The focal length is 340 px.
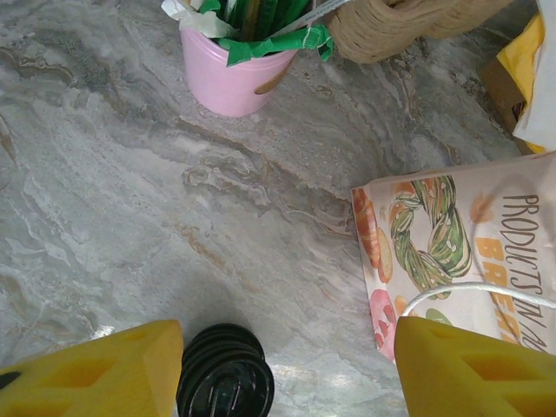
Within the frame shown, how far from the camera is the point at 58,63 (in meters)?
0.36

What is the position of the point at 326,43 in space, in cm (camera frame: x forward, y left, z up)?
(22.7, -2.9, 11.1)

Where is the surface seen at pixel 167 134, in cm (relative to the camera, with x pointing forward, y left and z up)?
(38.3, 12.9, 8.4)

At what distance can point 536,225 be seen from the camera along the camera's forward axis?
6.84 inches

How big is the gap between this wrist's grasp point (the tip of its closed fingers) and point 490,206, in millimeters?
168

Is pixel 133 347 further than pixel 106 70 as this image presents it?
No

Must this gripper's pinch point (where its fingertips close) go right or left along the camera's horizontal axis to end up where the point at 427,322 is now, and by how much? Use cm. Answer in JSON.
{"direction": "right", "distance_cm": 3.5}

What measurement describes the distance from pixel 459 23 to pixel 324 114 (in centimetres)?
17.8

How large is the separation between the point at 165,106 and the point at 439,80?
356 millimetres

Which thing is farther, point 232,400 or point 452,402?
point 232,400

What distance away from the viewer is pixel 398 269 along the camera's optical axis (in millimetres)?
328

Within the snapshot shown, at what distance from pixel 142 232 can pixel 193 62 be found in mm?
189

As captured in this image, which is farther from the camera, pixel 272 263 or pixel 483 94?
pixel 483 94

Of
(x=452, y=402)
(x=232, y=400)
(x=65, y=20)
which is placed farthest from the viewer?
(x=65, y=20)

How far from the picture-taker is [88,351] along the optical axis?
0.07m

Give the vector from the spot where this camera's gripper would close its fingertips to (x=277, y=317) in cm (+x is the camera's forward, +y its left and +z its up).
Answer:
(31.5, 0.7, -9.5)

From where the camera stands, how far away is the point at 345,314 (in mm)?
426

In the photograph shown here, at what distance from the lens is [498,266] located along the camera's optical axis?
0.20 metres

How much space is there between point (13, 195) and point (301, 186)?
1.018 ft

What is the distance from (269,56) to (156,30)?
0.21 m

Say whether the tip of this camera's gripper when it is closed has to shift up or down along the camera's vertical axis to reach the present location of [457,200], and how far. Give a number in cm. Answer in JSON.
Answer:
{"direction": "up", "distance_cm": 4.1}

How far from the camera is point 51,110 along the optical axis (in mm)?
358

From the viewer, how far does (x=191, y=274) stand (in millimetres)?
387

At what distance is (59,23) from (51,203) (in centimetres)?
19.3

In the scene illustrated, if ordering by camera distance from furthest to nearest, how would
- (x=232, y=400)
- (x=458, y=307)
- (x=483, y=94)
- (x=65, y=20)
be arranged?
(x=483, y=94) → (x=65, y=20) → (x=232, y=400) → (x=458, y=307)

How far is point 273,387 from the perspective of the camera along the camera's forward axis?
329mm

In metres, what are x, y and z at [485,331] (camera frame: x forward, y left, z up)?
(0.227, -0.137, -0.082)
